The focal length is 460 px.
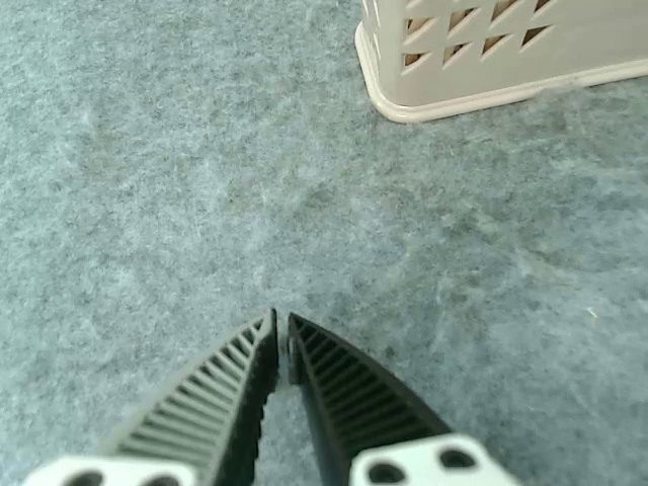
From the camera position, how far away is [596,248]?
0.154 meters

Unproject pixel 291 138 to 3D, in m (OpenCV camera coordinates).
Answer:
(-0.009, -0.040, 0.184)

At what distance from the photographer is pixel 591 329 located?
0.144 meters

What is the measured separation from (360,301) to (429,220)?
0.126 feet

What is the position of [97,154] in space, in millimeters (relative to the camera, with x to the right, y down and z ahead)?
(-90, -35, 191)

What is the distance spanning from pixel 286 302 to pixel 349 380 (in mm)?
64

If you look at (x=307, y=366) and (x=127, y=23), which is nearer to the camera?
(x=307, y=366)

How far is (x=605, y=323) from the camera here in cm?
14.5

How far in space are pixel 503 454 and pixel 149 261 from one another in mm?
132

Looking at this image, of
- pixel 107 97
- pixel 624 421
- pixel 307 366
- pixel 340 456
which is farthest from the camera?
pixel 107 97

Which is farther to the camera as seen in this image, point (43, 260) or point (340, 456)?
point (43, 260)

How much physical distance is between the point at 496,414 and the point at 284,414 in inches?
2.54

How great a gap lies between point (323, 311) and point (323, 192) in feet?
0.148

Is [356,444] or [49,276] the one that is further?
[49,276]

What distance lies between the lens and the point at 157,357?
6.13 inches

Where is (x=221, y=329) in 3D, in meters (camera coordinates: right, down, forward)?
(-0.032, 0.031, 0.157)

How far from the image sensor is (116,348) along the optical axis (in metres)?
0.158

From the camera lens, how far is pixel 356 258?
6.35 inches

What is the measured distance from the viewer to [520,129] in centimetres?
17.4

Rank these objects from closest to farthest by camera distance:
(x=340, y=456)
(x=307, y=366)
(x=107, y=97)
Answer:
(x=340, y=456), (x=307, y=366), (x=107, y=97)

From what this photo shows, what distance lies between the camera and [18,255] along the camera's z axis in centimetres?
17.6

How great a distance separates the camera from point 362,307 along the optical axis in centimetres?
15.5

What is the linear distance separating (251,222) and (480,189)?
84 millimetres
